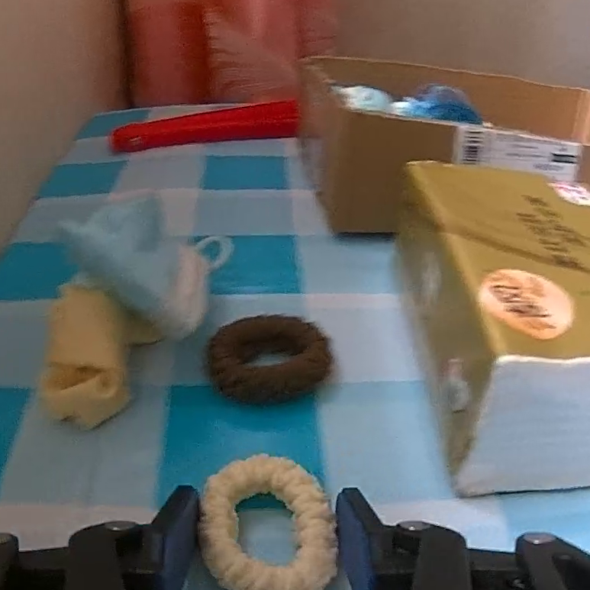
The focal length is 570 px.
Once the picture is rotated 180 degrees, which would have the larger top-origin y pixel value, the dark brown scrunchie at [239, 343] or the cream scrunchie at [256, 581]?
the dark brown scrunchie
Between the light blue face mask at [124, 250] and the cream scrunchie at [256, 581], which would max() with key set to pixel x return, the light blue face mask at [124, 250] or the cream scrunchie at [256, 581]?
the cream scrunchie
Moving your eyes downward from the top of the picture, which do you hit first: the light blue face mask at [124, 250] or the cream scrunchie at [256, 581]?
the light blue face mask
If the camera had to dodge the light blue face mask at [124, 250], which way should it dodge, right or left?
right
If you cut the picture in two and binned the half without the pale yellow cloth at [91, 336], which half, left or right, did you bin?
right
